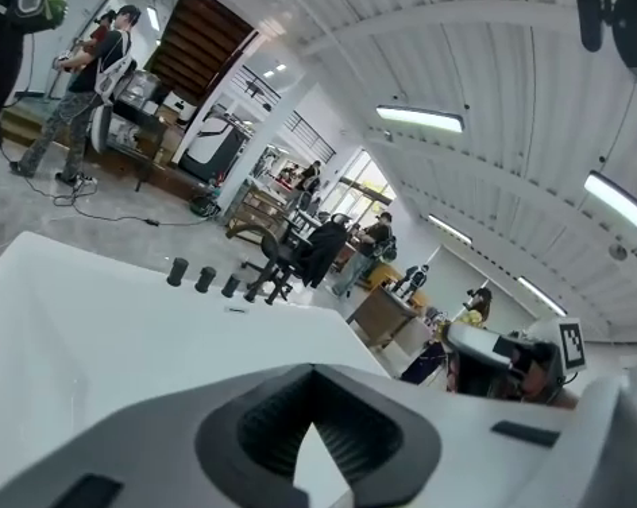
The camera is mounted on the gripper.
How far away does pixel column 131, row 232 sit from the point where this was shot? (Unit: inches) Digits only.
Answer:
50.1
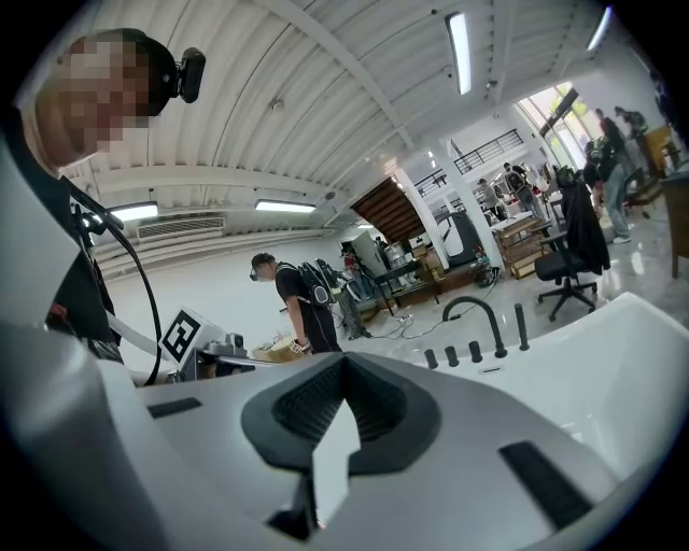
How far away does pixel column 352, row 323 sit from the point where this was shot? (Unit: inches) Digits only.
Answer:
109.9
